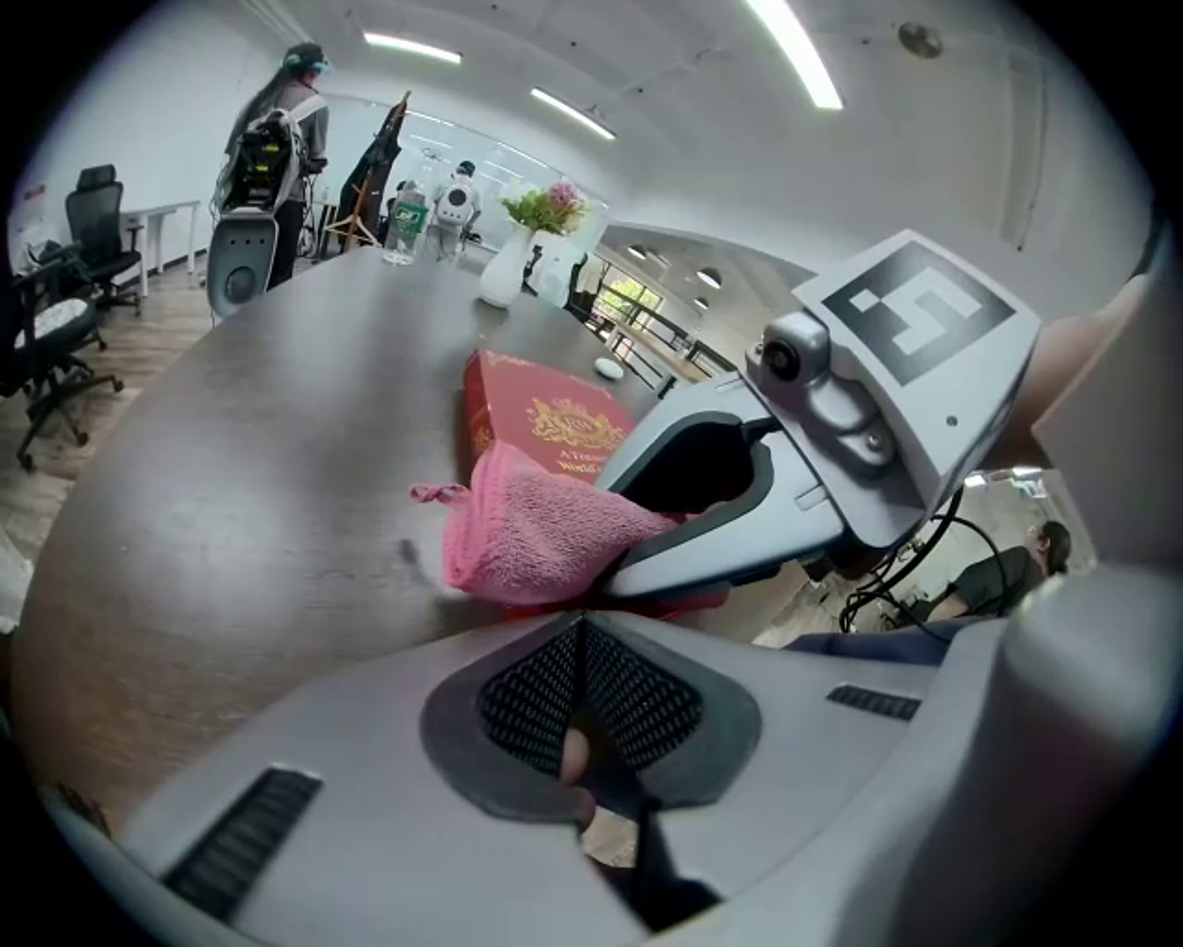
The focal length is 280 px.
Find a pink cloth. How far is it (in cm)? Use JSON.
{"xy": [531, 533], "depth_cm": 10.3}
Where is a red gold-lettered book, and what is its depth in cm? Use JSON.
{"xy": [548, 413], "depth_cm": 23.1}
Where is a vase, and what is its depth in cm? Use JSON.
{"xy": [503, 274], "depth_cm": 56.7}
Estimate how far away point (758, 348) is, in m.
0.119
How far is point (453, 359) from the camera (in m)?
0.317
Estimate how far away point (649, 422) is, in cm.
14.7
